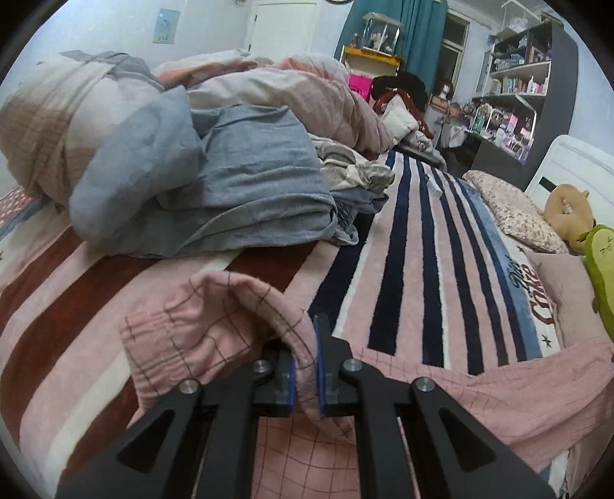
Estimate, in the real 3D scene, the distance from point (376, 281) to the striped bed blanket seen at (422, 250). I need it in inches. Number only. 6.1
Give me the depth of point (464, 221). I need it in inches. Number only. 22.1
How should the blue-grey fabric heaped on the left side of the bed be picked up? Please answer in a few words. Pinch a loose fold and lift gently.
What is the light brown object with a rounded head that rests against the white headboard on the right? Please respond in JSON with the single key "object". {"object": "plush toy"}
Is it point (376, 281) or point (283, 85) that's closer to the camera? point (376, 281)
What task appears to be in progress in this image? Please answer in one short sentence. The gripper appears to be handling a pink checked cloth on a bed.
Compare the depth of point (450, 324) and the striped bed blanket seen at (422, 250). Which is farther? striped bed blanket seen at (422, 250)
